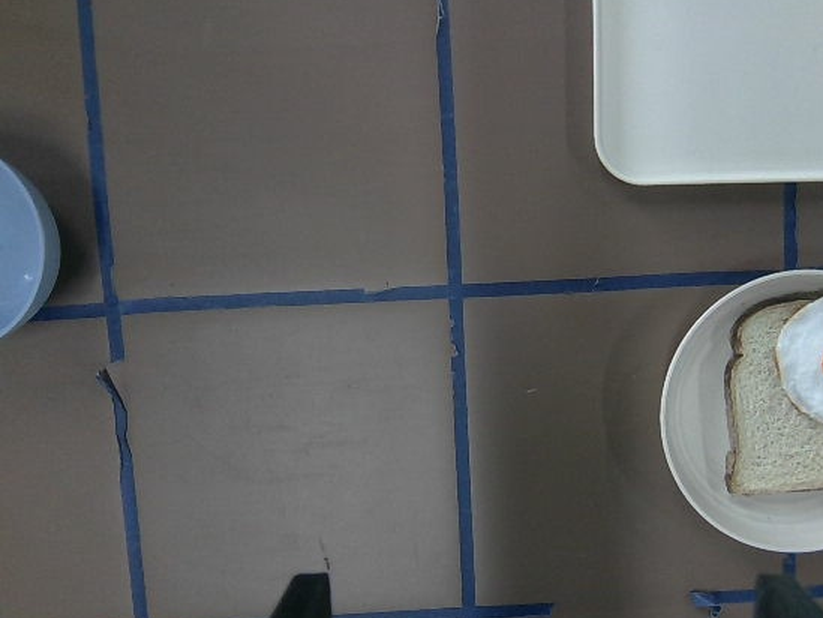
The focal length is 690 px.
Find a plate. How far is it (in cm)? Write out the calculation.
Pixel: (804, 519)
Endpoints: (800, 270), (800, 551)
Size in pixels = 551 − 270 = 281 px
Real size ≈ 19.9 cm
Depth = focal length × real size ÷ size in pixels = 690 × 19.9 ÷ 281 = 48.9 cm
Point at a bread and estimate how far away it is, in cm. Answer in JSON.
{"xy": [781, 450], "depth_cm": 49.0}
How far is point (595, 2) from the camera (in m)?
0.47
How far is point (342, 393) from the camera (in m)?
0.50
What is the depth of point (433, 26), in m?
0.47
